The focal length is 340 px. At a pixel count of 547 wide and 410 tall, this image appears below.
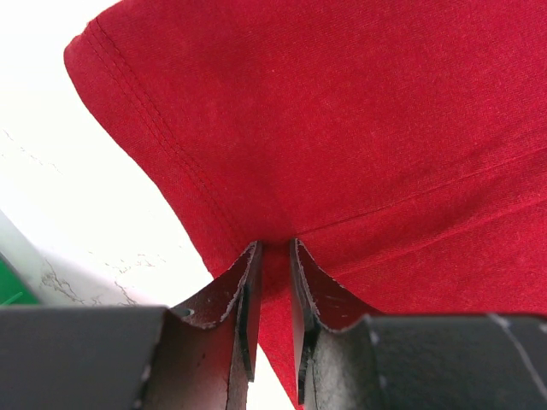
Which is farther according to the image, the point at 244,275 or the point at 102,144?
the point at 102,144

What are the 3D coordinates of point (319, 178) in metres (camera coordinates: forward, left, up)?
(0.139, -0.017, 0.011)

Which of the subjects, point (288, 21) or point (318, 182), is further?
point (318, 182)

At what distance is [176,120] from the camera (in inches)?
5.31

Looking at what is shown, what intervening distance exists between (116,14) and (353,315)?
0.424 ft

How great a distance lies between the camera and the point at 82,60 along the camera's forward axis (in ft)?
0.42

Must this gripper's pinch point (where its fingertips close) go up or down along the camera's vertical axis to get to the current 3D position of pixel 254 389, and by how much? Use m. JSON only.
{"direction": "down", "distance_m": 0.086}

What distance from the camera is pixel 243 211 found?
5.82 inches

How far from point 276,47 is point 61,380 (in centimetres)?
11.9

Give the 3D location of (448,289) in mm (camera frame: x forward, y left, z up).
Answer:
(151, -77, -38)

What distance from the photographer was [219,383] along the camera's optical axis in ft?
0.20

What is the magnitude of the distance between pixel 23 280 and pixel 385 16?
0.740ft

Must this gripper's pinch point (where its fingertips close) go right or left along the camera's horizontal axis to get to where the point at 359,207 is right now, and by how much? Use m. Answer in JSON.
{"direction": "right", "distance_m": 0.036}

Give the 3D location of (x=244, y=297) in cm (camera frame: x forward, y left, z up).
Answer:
(8.6, 0.9, -2.3)

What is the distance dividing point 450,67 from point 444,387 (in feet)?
0.39

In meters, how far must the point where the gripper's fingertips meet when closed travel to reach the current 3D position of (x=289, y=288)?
0.02

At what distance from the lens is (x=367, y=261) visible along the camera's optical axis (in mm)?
149

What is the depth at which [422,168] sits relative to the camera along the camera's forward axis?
5.23 inches

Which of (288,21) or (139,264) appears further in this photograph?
(139,264)

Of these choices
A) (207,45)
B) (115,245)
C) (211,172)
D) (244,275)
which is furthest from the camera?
(115,245)

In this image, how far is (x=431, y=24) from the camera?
11.3cm

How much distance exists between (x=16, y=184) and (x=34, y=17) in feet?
0.26

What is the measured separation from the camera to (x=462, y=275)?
14.7cm

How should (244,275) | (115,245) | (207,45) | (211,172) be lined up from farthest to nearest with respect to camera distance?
(115,245) > (211,172) > (207,45) > (244,275)

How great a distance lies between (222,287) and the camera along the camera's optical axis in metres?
0.09

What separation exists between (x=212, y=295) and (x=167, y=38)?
0.10m

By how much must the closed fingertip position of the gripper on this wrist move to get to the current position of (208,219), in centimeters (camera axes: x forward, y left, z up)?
(0.1, 3.0, 1.3)
